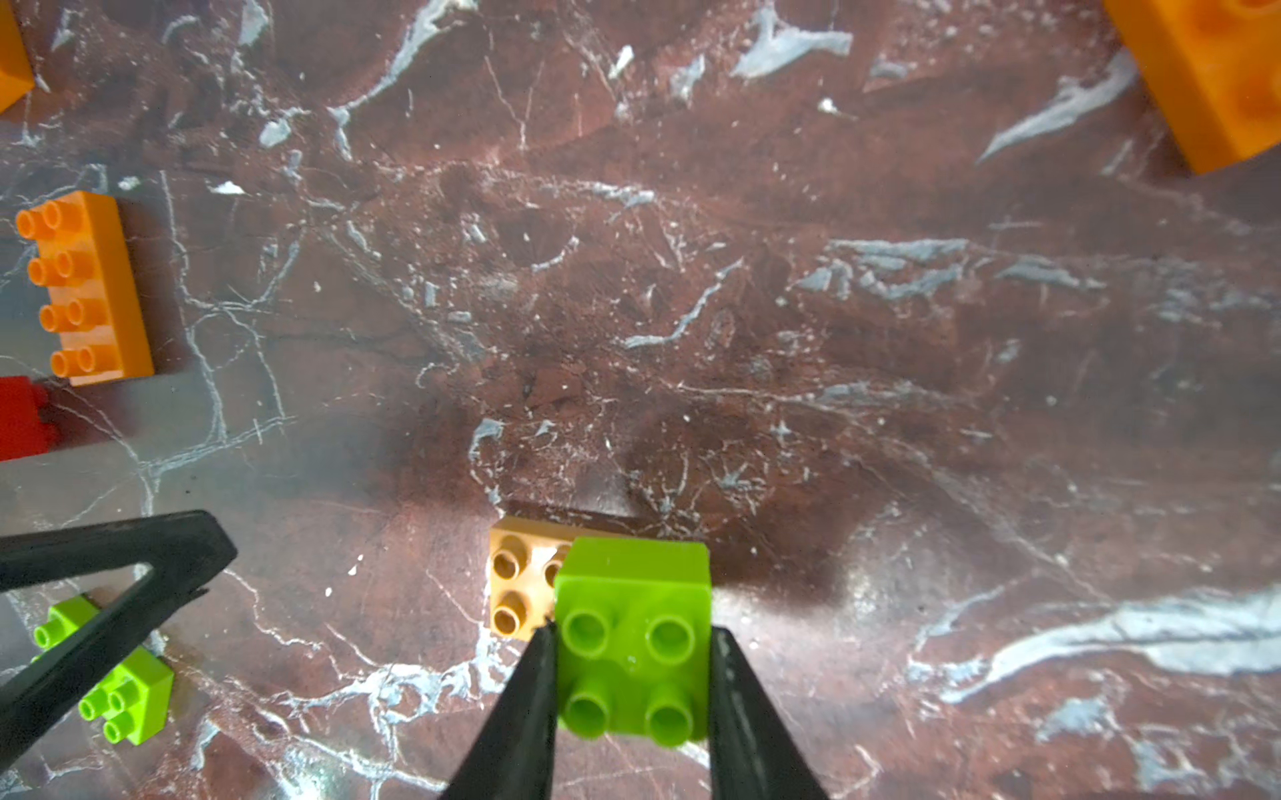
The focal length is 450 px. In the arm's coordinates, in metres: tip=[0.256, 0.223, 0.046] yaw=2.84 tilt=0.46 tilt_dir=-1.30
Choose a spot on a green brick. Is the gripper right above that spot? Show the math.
Green brick: pixel (634, 581)
Going straight down, the gripper lands at: (632, 649)
Offset right in the picture ~ 0.002 m
Offset up in the picture ~ 0.016 m
Picture right, in the arm's axes = (cos(yaw), sin(yaw)) = (cos(2.84), sin(2.84)) = (-0.955, 0.297)
Picture up, in the arm's axes = (-sin(yaw), cos(yaw)) = (-0.297, -0.955)
Move = offset right * picture right + offset up * picture up = 0.002 * (-0.955, 0.297) + 0.016 * (-0.297, -0.955) = (-0.007, -0.015) m
New position = tip + move = (0.256, 0.223) + (-0.007, -0.015) = (0.249, 0.208) m
Length of the move = sqrt((-0.007)**2 + (-0.015)**2) = 0.017 m
Lined up (within 0.02 m)? 0.017 < 0.02, so yes
